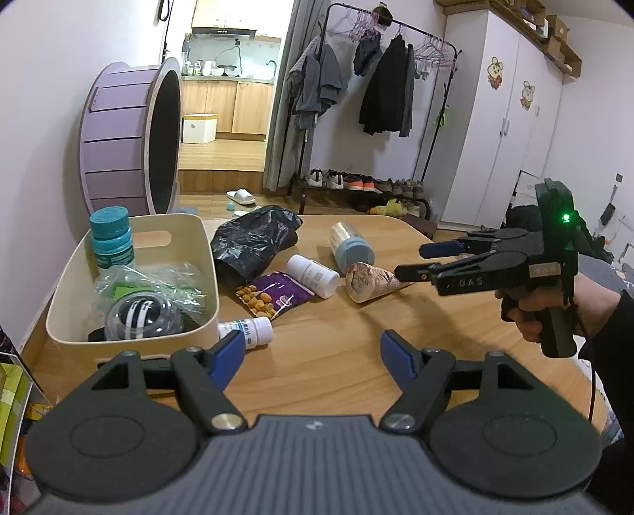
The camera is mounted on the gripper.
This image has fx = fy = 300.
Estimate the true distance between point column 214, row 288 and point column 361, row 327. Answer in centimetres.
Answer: Straight line: 15.9 centimetres.
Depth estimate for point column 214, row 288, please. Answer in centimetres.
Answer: Somewhere near 21.4 centimetres.
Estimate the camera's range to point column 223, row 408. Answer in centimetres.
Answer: Around 6.7 centimetres.
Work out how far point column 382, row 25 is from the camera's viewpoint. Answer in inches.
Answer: 59.0 inches or so.
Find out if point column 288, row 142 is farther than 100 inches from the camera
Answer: no
